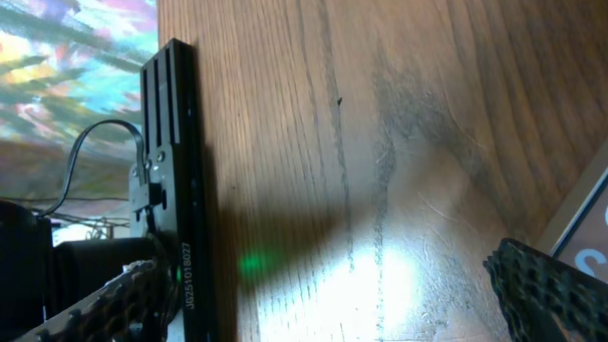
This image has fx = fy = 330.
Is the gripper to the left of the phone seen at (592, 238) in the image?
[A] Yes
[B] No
A

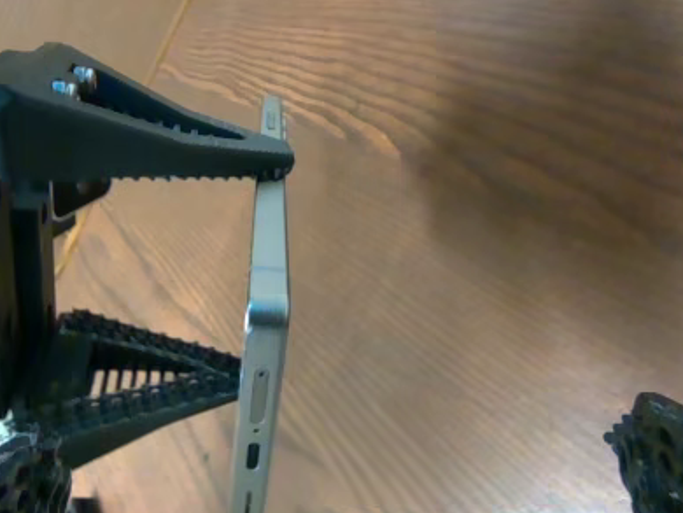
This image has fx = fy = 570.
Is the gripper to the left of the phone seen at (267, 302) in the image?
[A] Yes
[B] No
B

